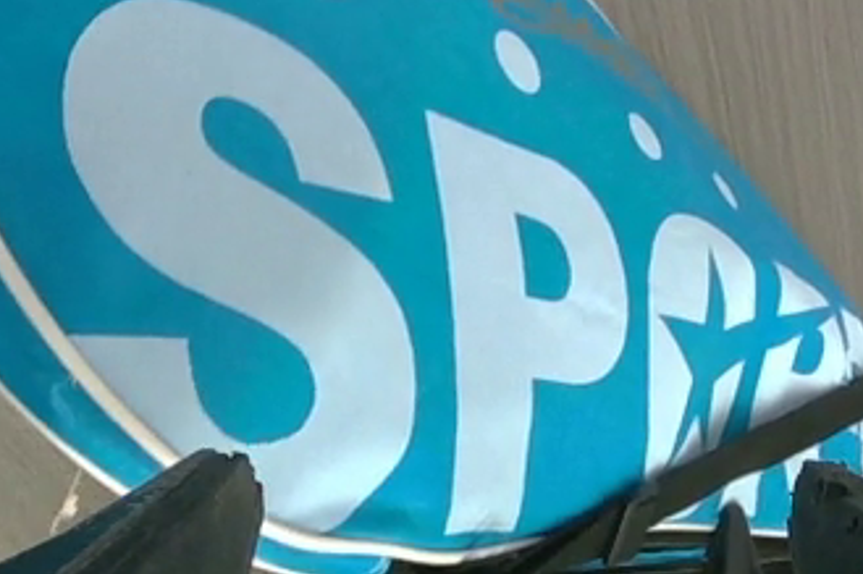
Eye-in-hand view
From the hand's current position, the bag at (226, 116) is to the left.
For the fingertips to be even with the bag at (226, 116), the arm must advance 8 cm.
